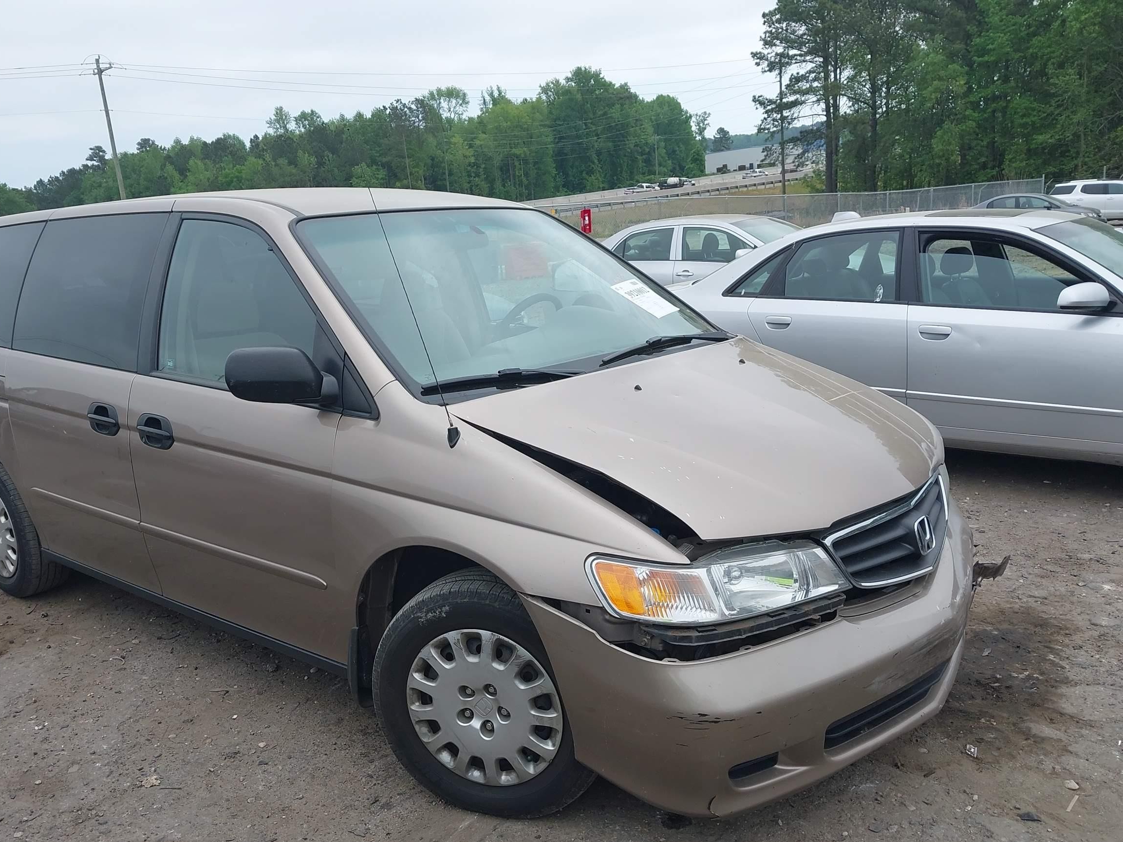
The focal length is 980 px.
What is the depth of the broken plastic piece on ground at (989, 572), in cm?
342.2
